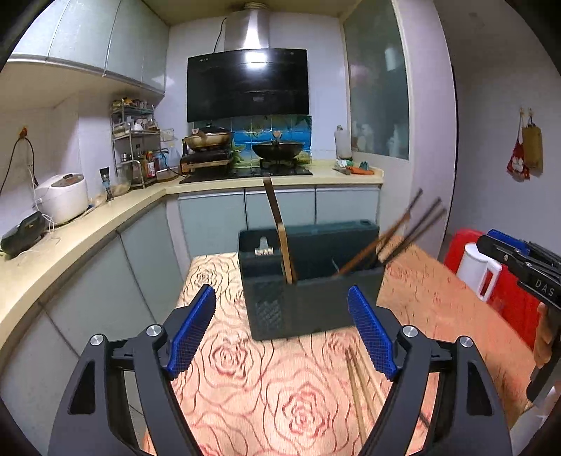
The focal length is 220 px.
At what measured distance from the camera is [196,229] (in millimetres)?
1127

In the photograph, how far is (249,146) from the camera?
1.48 metres

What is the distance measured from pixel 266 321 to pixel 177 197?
0.96 m

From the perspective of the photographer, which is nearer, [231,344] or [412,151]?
[231,344]

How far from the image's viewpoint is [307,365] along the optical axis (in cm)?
26.9

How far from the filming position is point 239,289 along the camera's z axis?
1.442ft

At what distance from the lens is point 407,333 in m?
0.07

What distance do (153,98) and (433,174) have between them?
1859mm

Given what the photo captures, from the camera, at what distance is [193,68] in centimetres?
109.0

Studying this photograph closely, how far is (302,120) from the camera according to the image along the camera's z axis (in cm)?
143.7

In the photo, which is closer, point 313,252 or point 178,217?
point 313,252

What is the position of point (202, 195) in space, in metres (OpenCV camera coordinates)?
(-0.397, -0.193, 1.055)

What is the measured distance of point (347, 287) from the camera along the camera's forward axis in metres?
0.29

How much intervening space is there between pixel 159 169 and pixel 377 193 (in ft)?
4.60

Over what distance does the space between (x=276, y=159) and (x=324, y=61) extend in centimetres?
93.9

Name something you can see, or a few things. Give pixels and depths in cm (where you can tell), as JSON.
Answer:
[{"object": "rose-patterned table", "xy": [245, 393], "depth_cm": 22.6}, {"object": "rice cooker", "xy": [63, 196]}, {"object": "brown wooden handle", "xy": [279, 231], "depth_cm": 21.3}, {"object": "dark grey utensil holder", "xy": [309, 281], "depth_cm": 27.7}]

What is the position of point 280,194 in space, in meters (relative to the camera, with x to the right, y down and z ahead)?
(0.001, -0.193, 1.087)

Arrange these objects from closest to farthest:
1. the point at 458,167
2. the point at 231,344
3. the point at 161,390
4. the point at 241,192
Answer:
the point at 161,390, the point at 231,344, the point at 241,192, the point at 458,167
